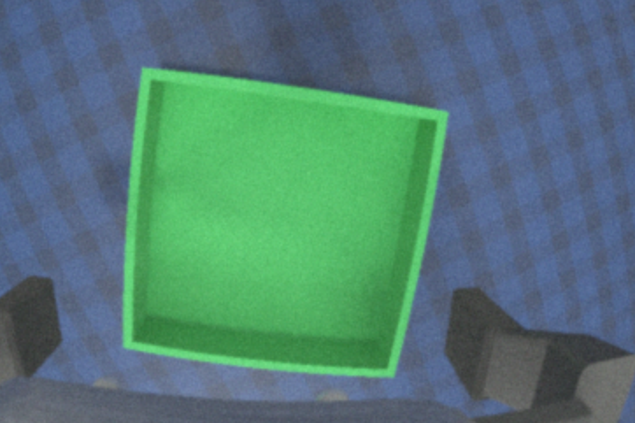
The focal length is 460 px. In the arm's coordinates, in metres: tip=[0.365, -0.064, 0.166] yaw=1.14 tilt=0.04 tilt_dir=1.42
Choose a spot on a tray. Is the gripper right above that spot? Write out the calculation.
Tray: at (276, 223)
Spot straight below the gripper: (256, 225)
Gap right in the picture ~ 0.009 m
Gap up in the picture ~ 0.001 m
Picture right, in the arm's axes = (cos(yaw), sin(yaw)) = (cos(1.14), sin(1.14)) = (0.418, 0.909)
Picture up, in the arm's axes = (-sin(yaw), cos(yaw)) = (-0.909, 0.418)
Move = gap right * picture right + gap up * picture up = 0.009 * (0.418, 0.909) + 0.001 * (-0.909, 0.418) = (0.003, 0.009) m
Target = tip + move = (0.365, -0.064) + (0.003, 0.009) = (0.368, -0.055) m
Length of the move = sqrt(0.003**2 + 0.009**2) = 0.009 m
Lined up (within 0.02 m)? 0.009 < 0.02, so yes
